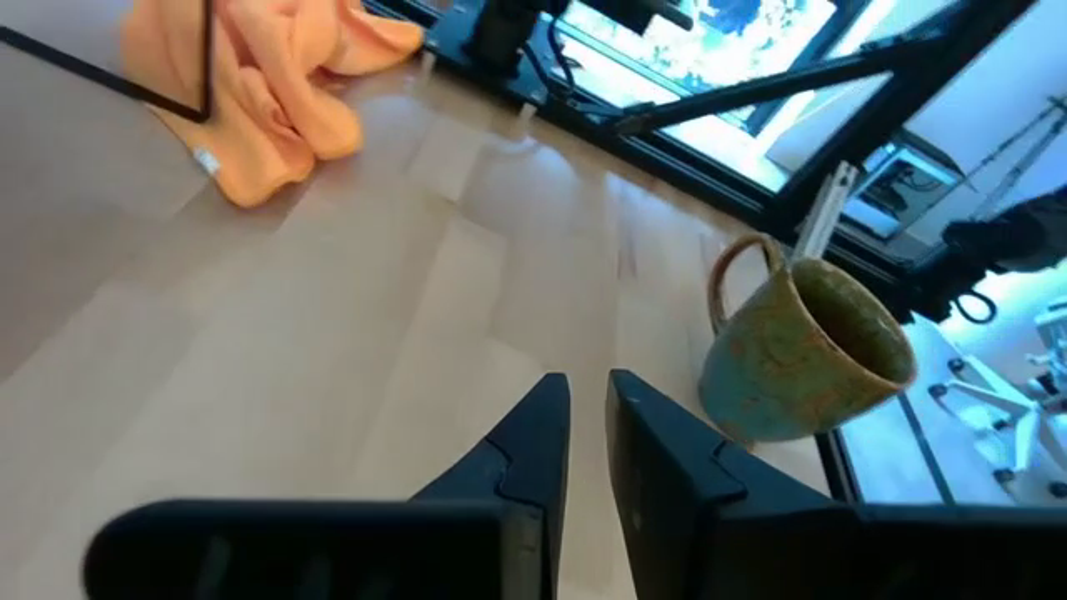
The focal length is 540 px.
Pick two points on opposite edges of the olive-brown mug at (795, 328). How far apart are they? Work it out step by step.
Actual size ~ 12.6 cm
Opposite edges: (701, 378), (868, 290)
Apparent size = sqrt((868 - 701)**2 + (378 - 290)**2) = 189 px
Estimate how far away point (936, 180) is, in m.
3.10
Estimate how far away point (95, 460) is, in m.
0.21
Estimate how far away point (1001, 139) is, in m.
3.00
